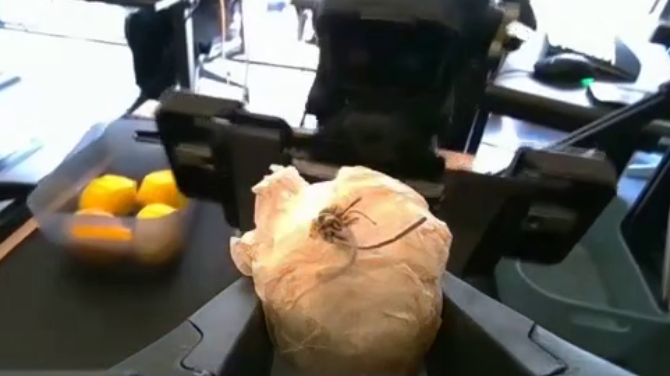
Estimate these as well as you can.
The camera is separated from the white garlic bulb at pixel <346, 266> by 0.08 meters.
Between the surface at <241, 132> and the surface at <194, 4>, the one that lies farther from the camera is the surface at <194, 4>.
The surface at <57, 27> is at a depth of 3.14 meters.
